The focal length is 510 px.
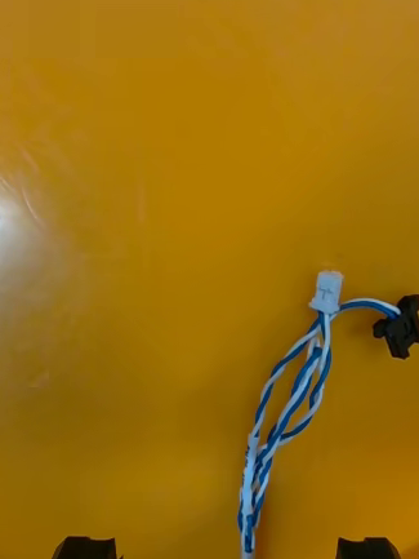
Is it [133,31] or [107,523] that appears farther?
[107,523]

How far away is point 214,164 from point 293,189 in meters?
0.02

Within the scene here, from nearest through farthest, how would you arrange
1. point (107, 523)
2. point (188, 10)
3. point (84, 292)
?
point (188, 10)
point (84, 292)
point (107, 523)

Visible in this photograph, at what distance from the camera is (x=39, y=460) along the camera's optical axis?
135mm

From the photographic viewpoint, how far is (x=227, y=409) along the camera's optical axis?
0.417 feet

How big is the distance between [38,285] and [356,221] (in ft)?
0.24

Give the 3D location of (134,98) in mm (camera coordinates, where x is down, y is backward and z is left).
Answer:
(-36, -103, 15)

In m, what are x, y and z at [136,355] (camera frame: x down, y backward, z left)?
(0.018, -0.123, 0.018)

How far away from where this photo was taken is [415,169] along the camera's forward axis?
10.5 centimetres

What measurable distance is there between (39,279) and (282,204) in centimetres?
5.7

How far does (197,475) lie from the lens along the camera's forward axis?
0.443 ft

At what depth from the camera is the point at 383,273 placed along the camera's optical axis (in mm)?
113

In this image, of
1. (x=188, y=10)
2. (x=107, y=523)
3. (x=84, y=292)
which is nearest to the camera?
(x=188, y=10)

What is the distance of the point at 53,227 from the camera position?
0.370ft

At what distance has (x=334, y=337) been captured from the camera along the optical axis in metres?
0.12

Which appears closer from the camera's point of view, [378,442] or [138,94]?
[138,94]

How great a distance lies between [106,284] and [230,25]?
0.194 feet

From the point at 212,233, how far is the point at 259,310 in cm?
2.1

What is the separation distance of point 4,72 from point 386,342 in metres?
0.10

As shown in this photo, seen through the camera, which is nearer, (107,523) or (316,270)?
(316,270)

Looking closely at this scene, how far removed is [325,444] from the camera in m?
0.13

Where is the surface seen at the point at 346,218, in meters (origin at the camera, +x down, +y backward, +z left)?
(-0.013, -0.109, -0.029)

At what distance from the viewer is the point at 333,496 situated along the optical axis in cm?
13.6
